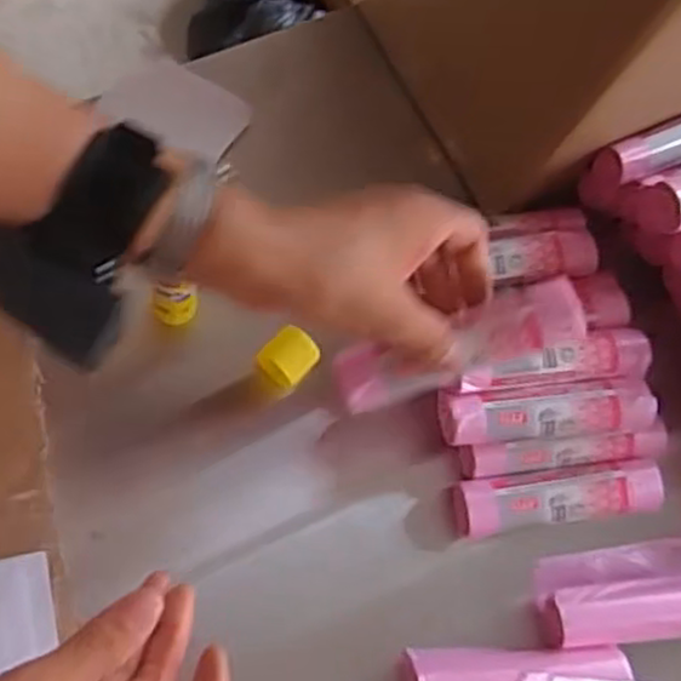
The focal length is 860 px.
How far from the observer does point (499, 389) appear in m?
0.536

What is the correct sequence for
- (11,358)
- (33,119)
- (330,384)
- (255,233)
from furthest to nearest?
(330,384) → (11,358) → (255,233) → (33,119)

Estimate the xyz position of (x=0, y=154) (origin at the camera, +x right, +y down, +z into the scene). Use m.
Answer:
(-0.130, -0.071, 0.311)

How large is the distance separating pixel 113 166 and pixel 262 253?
70 mm

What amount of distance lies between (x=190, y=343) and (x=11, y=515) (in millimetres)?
257

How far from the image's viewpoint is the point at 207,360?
730 millimetres

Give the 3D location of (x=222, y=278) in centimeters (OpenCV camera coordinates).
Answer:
(-5.1, -2.7, 36.6)

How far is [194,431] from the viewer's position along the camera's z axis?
73.1cm

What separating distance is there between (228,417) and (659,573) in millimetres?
338

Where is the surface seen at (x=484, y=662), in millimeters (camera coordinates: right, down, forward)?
(79, 183, 526)

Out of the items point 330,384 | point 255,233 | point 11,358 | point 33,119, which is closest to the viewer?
point 33,119

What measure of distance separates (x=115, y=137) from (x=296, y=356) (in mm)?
232

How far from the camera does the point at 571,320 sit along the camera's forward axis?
0.439 meters

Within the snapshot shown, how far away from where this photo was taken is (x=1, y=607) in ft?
1.626

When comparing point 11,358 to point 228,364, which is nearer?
point 11,358

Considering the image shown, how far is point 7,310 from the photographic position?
1.105 feet

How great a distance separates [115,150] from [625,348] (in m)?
0.354

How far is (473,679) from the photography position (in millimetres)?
516

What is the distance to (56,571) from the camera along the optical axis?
0.508 m

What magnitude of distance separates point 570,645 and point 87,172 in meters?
0.389

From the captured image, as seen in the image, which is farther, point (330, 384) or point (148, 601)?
point (330, 384)

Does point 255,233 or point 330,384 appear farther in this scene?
point 330,384

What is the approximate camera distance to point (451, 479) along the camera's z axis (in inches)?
22.88
